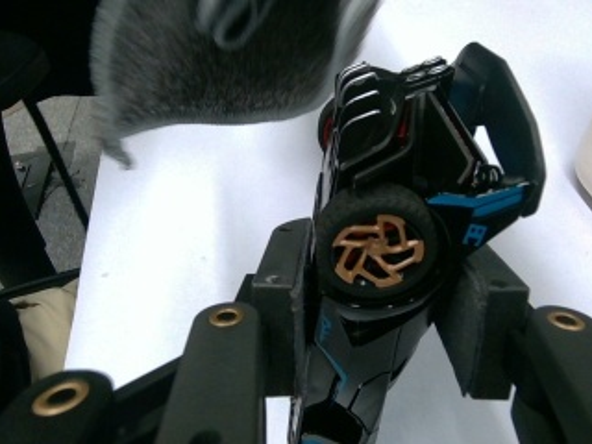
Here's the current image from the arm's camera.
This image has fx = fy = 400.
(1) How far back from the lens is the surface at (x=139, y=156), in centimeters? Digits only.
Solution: 29
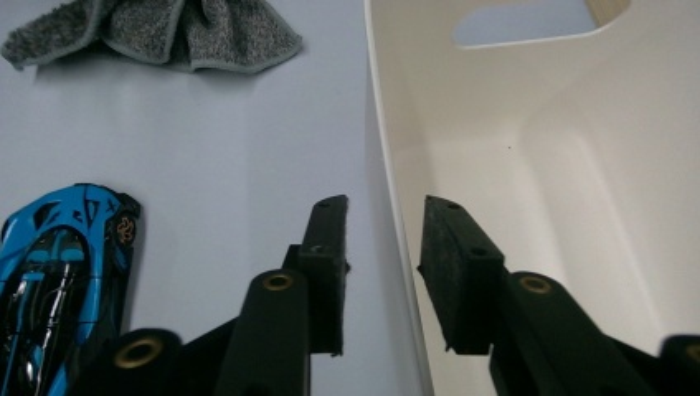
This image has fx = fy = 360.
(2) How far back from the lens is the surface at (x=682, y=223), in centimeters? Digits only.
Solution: 20
